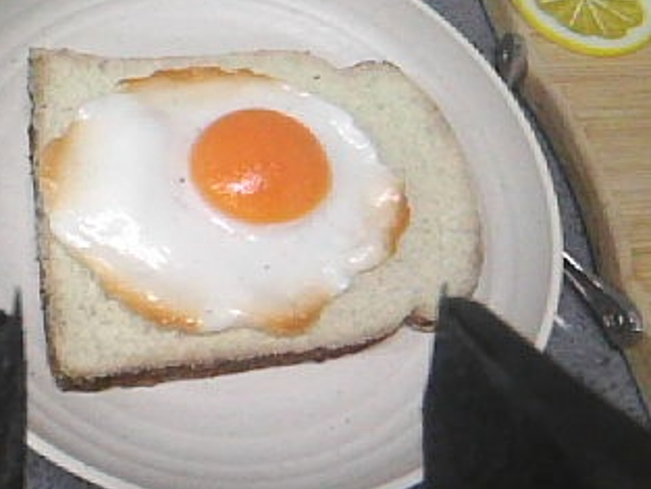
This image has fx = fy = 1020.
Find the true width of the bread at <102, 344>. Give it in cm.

13.4 cm

